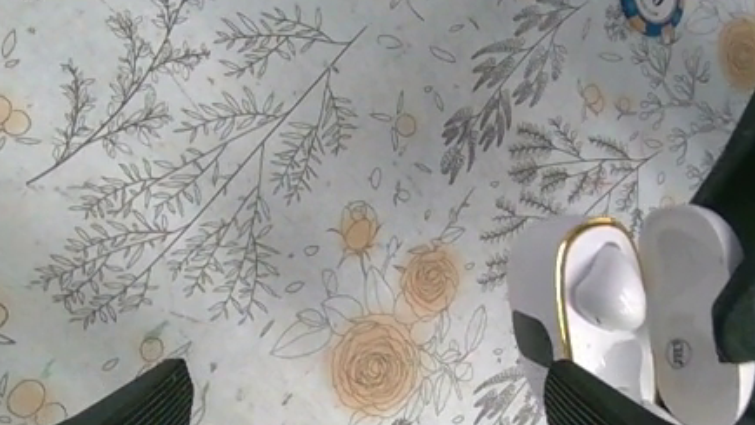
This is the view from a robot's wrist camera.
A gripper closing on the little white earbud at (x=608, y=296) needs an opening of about 1.5 cm.
